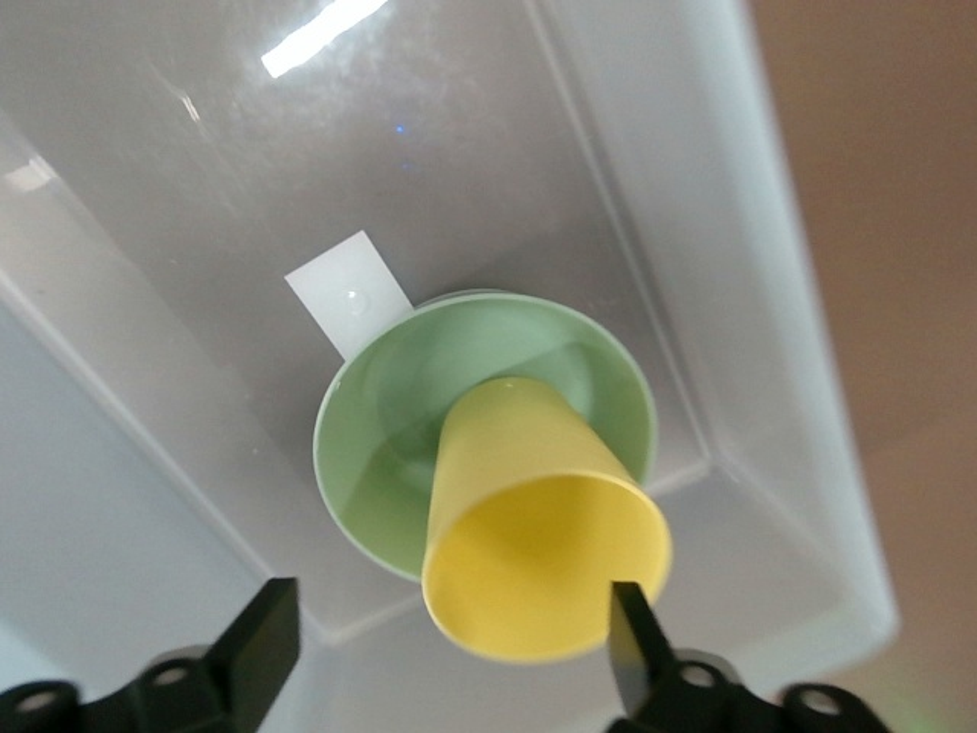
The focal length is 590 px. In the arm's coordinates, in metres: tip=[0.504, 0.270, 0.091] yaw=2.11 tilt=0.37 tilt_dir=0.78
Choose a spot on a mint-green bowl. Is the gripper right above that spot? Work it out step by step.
Mint-green bowl: at (383, 443)
Spot straight below the gripper: (448, 462)
Offset right in the picture ≈ -0.027 m
Offset up in the picture ≈ -0.007 m (measured parallel to the ground, though from here the point appears above the landing spot)
Picture right, in the arm's axes = (cos(yaw), sin(yaw)) = (cos(2.11), sin(2.11)) = (-0.513, 0.858)
Picture up, in the arm's axes = (-sin(yaw), cos(yaw)) = (-0.858, -0.513)
Move = offset right × picture right + offset up × picture up = -0.027 × (-0.513, 0.858) + (-0.007) × (-0.858, -0.513) = (0.020, -0.020) m
Goal = tip + move = (0.504, 0.270) + (0.020, -0.020) = (0.524, 0.250) m
Length of the move = √(0.020² + (-0.020)²) = 0.028 m
Lined up (within 0.02 m)? 0.028 ≥ 0.02, so no
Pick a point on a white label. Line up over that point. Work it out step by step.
White label: at (353, 298)
Spot straight below the gripper: (448, 462)
Offset right in the picture ≈ -0.034 m
Offset up in the picture ≈ 0.055 m
Picture right, in the arm's axes = (cos(yaw), sin(yaw)) = (cos(2.11), sin(2.11)) = (-0.513, 0.858)
Picture up, in the arm's axes = (-sin(yaw), cos(yaw)) = (-0.858, -0.513)
Move = offset right × picture right + offset up × picture up = -0.034 × (-0.513, 0.858) + 0.055 × (-0.858, -0.513) = (-0.030, -0.057) m
Goal = tip + move = (0.504, 0.270) + (-0.030, -0.057) = (0.474, 0.213) m
Length of the move = √((-0.030)² + (-0.057)²) = 0.064 m
Lined up before moving (within 0.02 m)? 0.064 ≥ 0.02, so no
